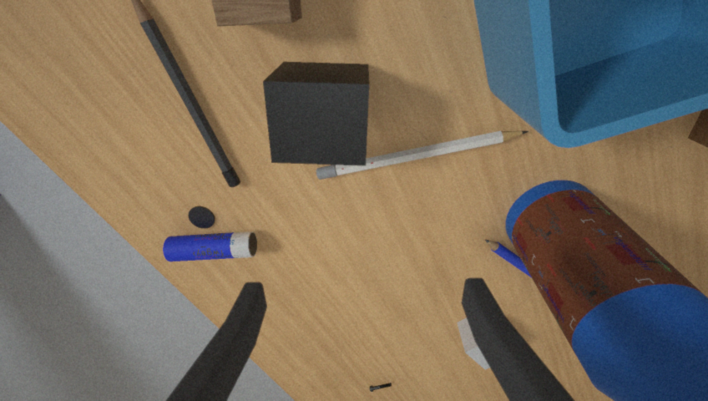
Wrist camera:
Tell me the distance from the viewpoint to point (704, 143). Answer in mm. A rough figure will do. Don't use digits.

Two hundred thirty-two millimetres

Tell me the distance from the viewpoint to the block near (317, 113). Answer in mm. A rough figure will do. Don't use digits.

One hundred eighty-six millimetres

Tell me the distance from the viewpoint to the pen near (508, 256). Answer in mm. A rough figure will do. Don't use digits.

Two hundred ninety millimetres

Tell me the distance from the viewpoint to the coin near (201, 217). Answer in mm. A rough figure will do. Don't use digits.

Two hundred eighty-six millimetres

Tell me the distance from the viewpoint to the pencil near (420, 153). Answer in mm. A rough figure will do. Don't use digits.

Two hundred forty-six millimetres

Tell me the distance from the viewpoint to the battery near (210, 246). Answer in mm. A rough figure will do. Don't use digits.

Two hundred eighty millimetres

